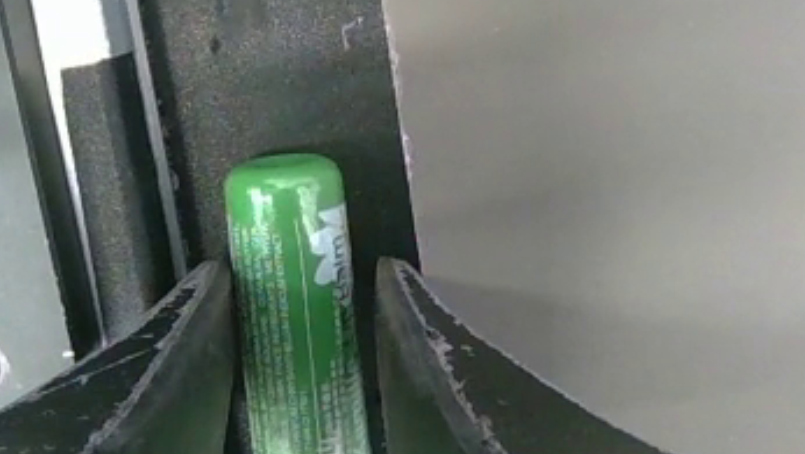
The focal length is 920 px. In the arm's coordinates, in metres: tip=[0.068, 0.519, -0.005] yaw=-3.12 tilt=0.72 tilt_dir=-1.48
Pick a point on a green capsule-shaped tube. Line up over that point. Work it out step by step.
Green capsule-shaped tube: pixel (287, 201)
Spot straight below the gripper: (302, 280)
Gap right in the picture ≈ -0.002 m
Gap up in the picture ≈ 0.016 m
Picture right, in the arm's axes = (cos(yaw), sin(yaw)) = (cos(-3.12), sin(-3.12)) = (-1.000, -0.022)
Picture up, in the arm's axes = (-sin(yaw), cos(yaw)) = (0.022, -1.000)
Move = gap right * picture right + gap up * picture up = -0.002 * (-1.000, -0.022) + 0.016 * (0.022, -1.000) = (0.002, -0.016) m
Goal = tip + move = (0.068, 0.519) + (0.002, -0.016) = (0.070, 0.503) m
Distance to move = sqrt(0.002^2 + (-0.016)^2) = 0.016 m
Lined up before moving (within 0.02 m)? 0.016 < 0.02, so yes
